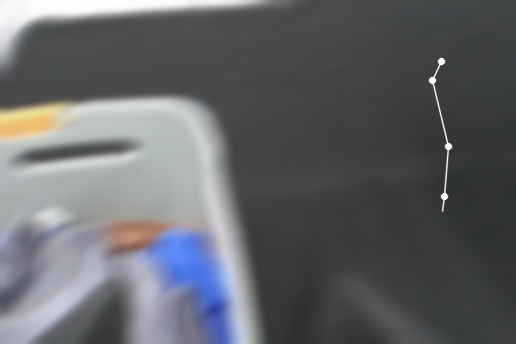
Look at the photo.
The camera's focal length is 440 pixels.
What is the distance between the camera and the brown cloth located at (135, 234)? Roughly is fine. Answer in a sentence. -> The brown cloth located at (135, 234) sits 0.47 m from the camera.
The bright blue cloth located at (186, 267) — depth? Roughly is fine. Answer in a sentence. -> The photo places the bright blue cloth located at (186, 267) at a depth of 0.40 m.
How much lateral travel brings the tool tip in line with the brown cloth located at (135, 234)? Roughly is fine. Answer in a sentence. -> Measured left/right from the fingertips, the brown cloth located at (135, 234) sits 0.09 m to the left.
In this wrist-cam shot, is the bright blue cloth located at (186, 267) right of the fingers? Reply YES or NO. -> NO
